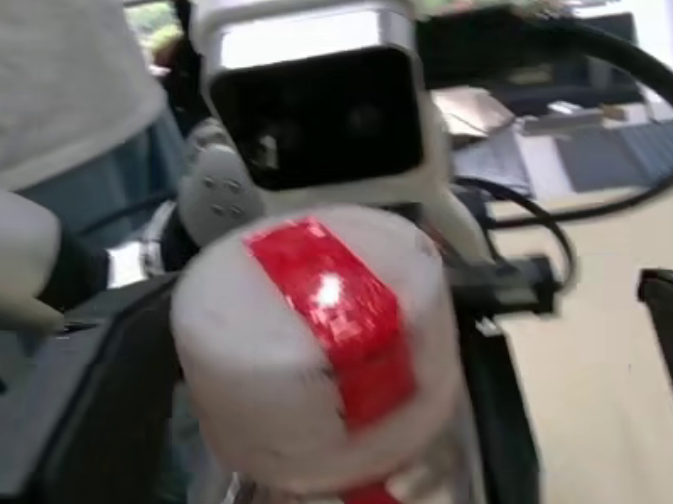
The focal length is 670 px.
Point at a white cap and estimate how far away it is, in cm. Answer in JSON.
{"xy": [306, 410], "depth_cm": 8.1}
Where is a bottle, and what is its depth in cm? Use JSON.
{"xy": [272, 322], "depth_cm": 8.4}
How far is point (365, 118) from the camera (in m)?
0.136
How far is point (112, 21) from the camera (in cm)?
87.4
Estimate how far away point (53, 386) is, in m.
0.068
